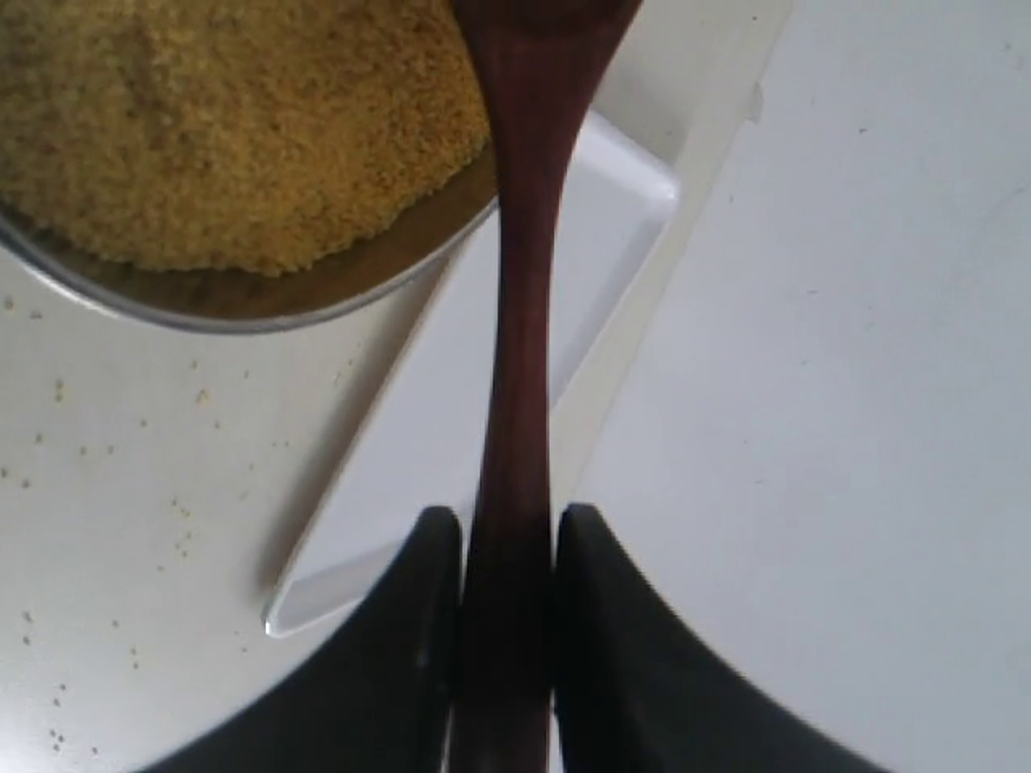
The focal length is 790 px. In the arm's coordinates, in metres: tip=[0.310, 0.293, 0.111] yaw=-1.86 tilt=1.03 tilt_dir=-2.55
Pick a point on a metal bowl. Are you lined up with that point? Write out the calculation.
Metal bowl: at (198, 301)
Spot straight below the gripper: (40, 200)
Gap right in the picture: about -0.003 m
Gap up in the picture: about 0.017 m, after correcting for the viewing angle (in raw pixels, the point is below the landing spot)
Picture right, in the arm's axes = (cos(yaw), sin(yaw)) = (cos(-1.86), sin(-1.86)) = (-0.285, -0.958)
Picture up, in the arm's axes = (-sin(yaw), cos(yaw)) = (0.958, -0.285)
Move = gap right * picture right + gap up * picture up = -0.003 * (-0.285, -0.958) + 0.017 * (0.958, -0.285) = (0.017, -0.002) m
Target = tip + move = (0.310, 0.293) + (0.017, -0.002) = (0.327, 0.291) m
Length of the move = sqrt(0.017^2 + (-0.002)^2) = 0.017 m
Lined up (within 0.02 m)? 0.017 < 0.02, so yes
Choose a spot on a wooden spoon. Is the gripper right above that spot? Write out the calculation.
Wooden spoon: at (542, 52)
Spot straight below the gripper: (40, 200)
Gap right in the picture: about 0.039 m
Gap up in the picture: about 0.054 m
Picture right, in the arm's axes = (cos(yaw), sin(yaw)) = (cos(-1.86), sin(-1.86)) = (-0.285, -0.958)
Picture up, in the arm's axes = (-sin(yaw), cos(yaw)) = (0.958, -0.285)
Move = gap right * picture right + gap up * picture up = 0.039 * (-0.285, -0.958) + 0.054 * (0.958, -0.285) = (0.041, -0.053) m
Target = tip + move = (0.310, 0.293) + (0.041, -0.053) = (0.351, 0.240) m
Length of the move = sqrt(0.041^2 + (-0.053)^2) = 0.067 m
Lined up (within 0.02 m)? 0.067 >= 0.02, so no
